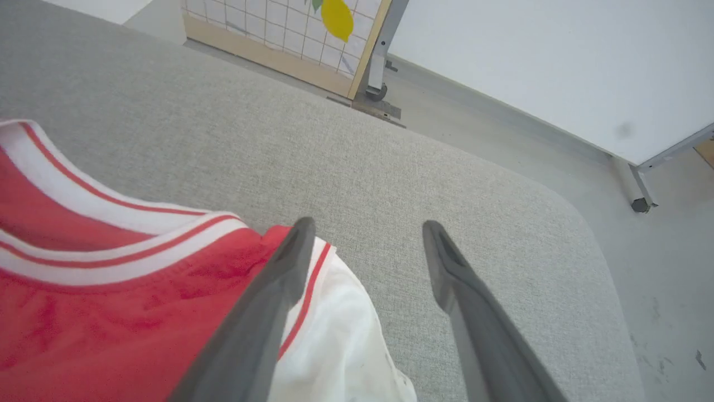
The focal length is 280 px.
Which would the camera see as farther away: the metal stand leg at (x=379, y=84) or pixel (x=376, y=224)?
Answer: the metal stand leg at (x=379, y=84)
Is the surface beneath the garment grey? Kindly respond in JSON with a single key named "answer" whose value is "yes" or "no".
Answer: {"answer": "yes"}
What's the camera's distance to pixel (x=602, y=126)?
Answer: roughly 93.2 centimetres
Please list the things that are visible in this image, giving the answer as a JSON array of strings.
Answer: ["red and white garment", "grey surface", "two gripper fingers", "white board-like panel", "metal stand legs", "grid-patterned panel with a yellow shape", "floor"]
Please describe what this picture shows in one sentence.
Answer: A red garment with white and red striped trim and a white sleeve lies on a grey surface beneath two dark gripper fingers, with white panels on metal stands in the background.
